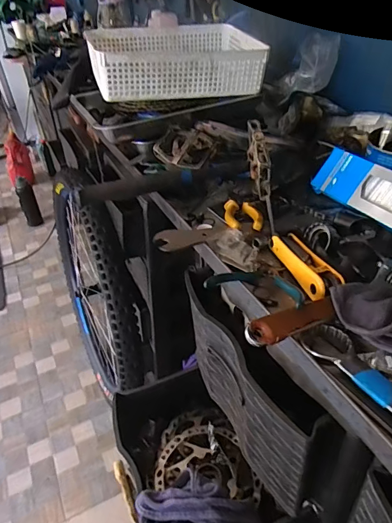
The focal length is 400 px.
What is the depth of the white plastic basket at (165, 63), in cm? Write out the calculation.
Edge pixels: (90, 62), (269, 55)
Actual size ≈ 36.8 cm
Size in pixels = √((269 − 90)² + (62 − 55)²) = 179 px
Depth = focal length × actual size ÷ size in pixels = 400 × 36.8 ÷ 179 = 82.2 cm
